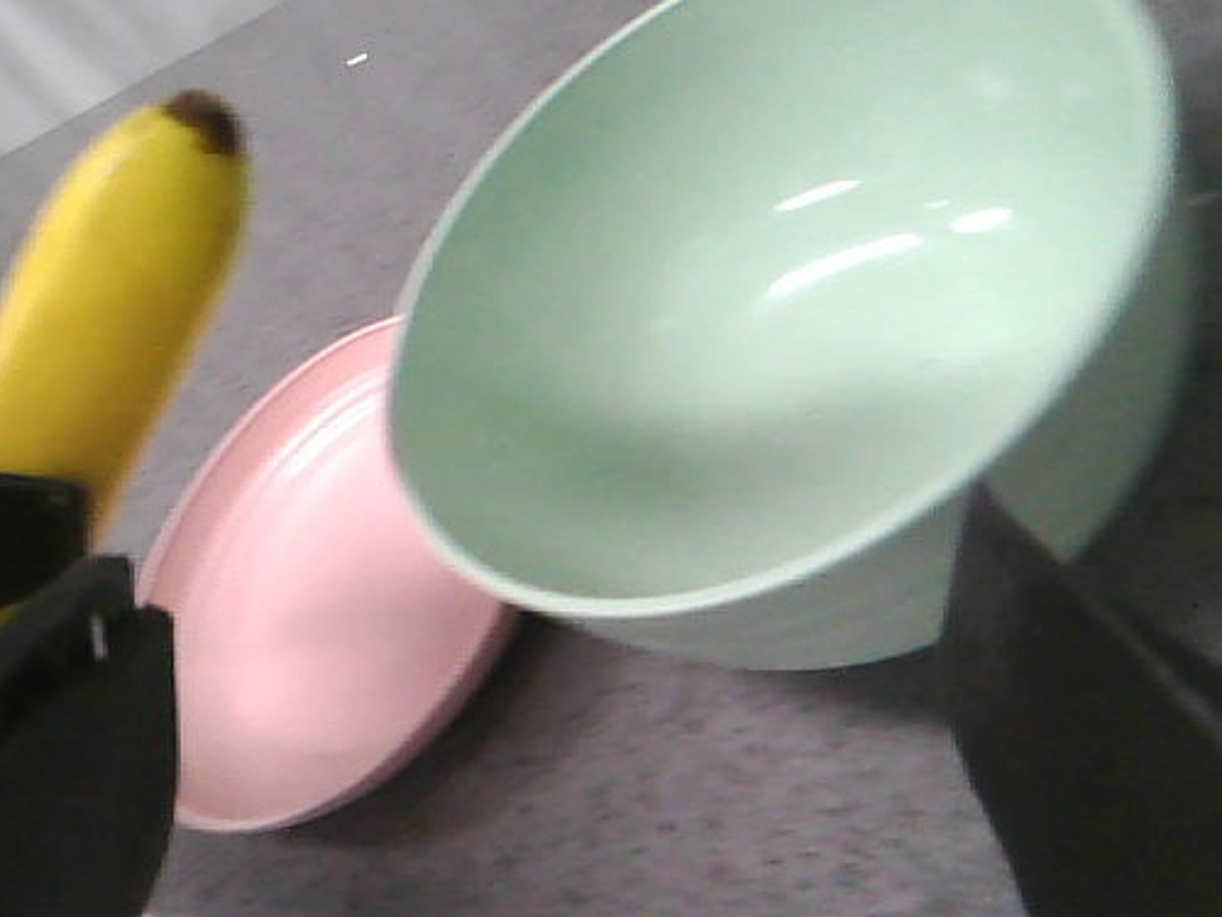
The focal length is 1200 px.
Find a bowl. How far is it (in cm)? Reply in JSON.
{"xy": [829, 257], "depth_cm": 35.9}
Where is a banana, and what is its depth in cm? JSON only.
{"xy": [101, 311], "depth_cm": 23.4}
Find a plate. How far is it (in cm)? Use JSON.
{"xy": [328, 641], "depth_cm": 41.8}
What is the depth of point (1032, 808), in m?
0.099
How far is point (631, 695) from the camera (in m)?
0.331
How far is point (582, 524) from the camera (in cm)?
32.0
